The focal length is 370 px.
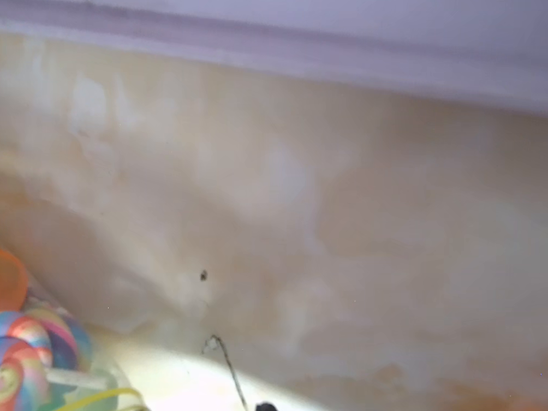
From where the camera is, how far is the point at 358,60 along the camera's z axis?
0.308ft

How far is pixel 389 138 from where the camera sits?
0.317 ft

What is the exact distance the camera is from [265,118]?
3.93 inches

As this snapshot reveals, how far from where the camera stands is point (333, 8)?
0.093 m

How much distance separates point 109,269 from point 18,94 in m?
0.062

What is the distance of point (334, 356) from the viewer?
107mm

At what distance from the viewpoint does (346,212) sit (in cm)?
10.1

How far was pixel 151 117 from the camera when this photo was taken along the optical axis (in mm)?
104

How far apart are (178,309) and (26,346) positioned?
4.6 centimetres

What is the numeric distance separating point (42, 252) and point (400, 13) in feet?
0.410

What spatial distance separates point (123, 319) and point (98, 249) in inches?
0.93

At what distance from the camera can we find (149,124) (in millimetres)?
104

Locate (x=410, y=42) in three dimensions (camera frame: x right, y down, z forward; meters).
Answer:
(0.029, -0.034, 0.092)

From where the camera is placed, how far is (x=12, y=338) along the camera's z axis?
0.307ft

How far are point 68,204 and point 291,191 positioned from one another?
73 mm

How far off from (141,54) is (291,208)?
0.059 metres

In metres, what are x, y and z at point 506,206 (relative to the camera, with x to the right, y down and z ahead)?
(0.051, 0.000, 0.096)

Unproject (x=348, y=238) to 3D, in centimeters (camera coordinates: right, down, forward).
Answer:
(1.8, 0.8, 10.2)
